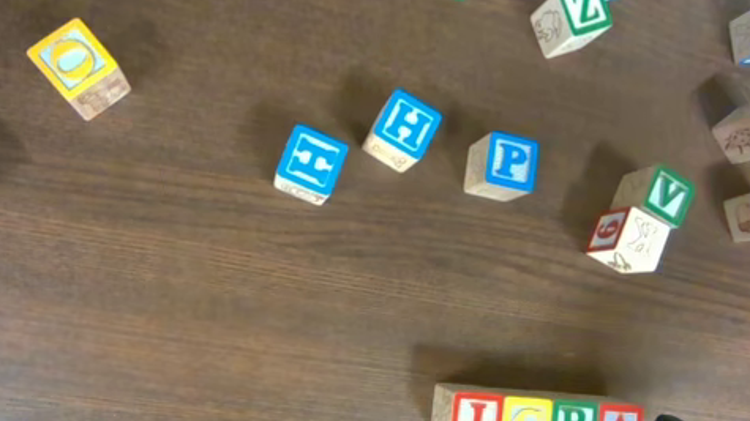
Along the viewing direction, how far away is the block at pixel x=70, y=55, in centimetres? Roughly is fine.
Around 25cm.
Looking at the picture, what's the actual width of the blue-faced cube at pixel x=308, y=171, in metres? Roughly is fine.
Probably around 0.03m.
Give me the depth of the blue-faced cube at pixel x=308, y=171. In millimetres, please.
Looks like 268mm.
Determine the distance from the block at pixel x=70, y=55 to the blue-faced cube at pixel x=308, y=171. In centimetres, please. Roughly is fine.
Roughly 13cm in a straight line.
